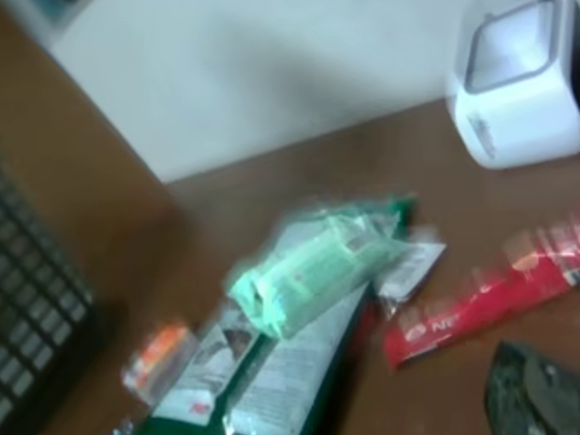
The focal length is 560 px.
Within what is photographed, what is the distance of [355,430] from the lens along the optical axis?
35.5 centimetres

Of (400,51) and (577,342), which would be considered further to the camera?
(400,51)

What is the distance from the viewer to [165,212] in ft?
3.003

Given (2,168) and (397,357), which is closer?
(397,357)

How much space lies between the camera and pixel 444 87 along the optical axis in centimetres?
67.9

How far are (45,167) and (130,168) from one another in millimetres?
172

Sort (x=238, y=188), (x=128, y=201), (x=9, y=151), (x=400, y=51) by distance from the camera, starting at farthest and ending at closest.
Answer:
(x=128, y=201) → (x=9, y=151) → (x=238, y=188) → (x=400, y=51)

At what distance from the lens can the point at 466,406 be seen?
32.5 cm

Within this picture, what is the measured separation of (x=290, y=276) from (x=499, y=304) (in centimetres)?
14.6

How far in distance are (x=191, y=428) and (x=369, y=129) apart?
39.8 cm

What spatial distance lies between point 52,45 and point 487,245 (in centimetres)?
87.6

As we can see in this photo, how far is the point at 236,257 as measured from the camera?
626 millimetres

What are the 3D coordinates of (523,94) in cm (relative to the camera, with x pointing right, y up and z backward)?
(16.5, 8.9, -42.8)

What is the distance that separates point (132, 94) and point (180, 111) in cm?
10.7

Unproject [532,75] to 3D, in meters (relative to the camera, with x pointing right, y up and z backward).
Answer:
(0.170, 0.102, -0.427)

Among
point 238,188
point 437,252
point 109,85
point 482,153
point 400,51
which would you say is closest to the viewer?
point 437,252

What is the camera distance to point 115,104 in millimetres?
1002

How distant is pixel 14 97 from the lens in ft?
3.022

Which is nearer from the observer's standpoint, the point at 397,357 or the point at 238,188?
the point at 397,357

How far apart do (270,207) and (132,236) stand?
361 millimetres

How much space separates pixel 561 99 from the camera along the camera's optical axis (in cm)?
41.6

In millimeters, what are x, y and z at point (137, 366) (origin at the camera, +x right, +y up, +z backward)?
(-144, -141, -522)

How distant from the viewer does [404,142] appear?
0.590m
